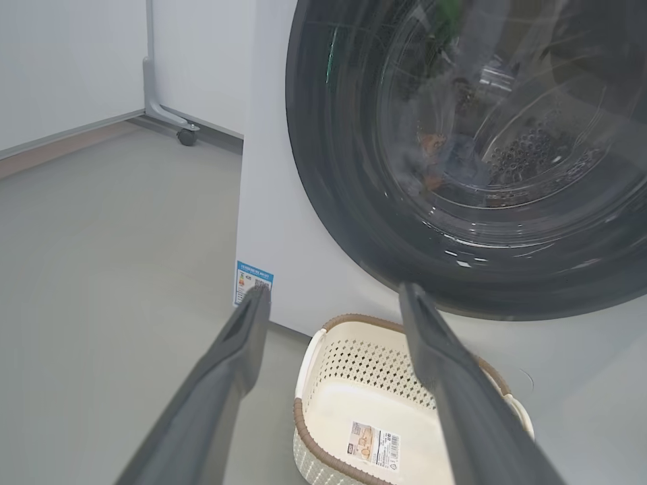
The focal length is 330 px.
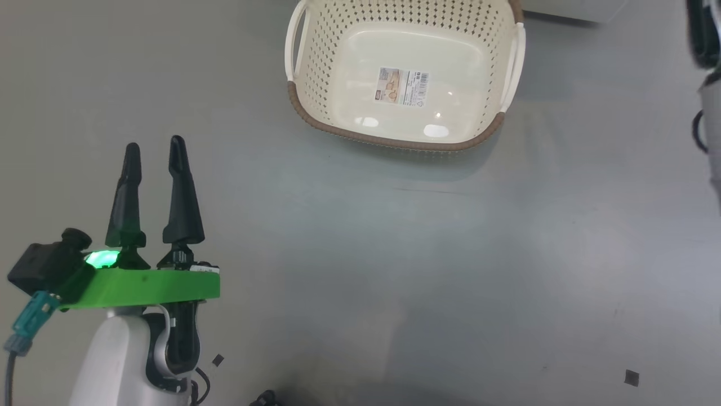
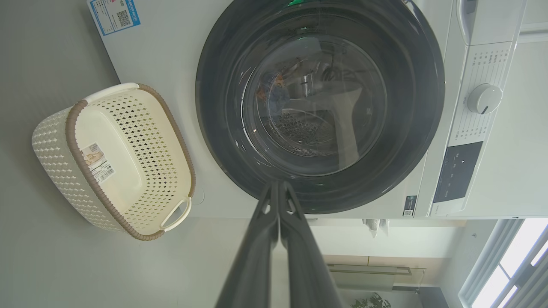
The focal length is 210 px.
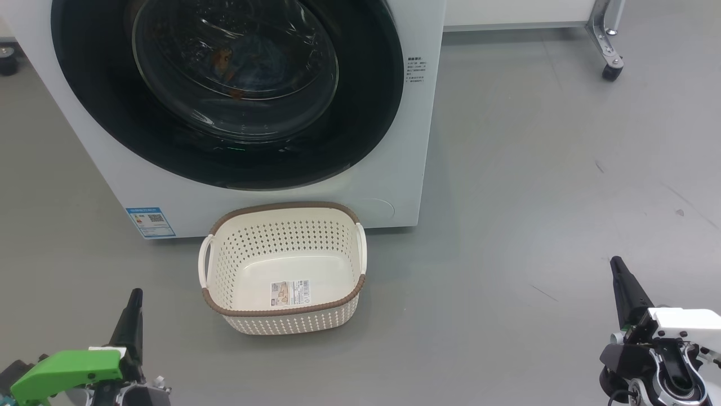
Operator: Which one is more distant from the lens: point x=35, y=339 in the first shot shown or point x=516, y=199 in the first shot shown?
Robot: point x=35, y=339 in the first shot shown
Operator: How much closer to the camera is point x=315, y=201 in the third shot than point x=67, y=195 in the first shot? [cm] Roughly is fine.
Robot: 28
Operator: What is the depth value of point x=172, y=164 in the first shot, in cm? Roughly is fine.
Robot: 85
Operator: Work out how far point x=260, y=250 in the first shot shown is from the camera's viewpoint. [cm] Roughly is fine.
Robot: 48
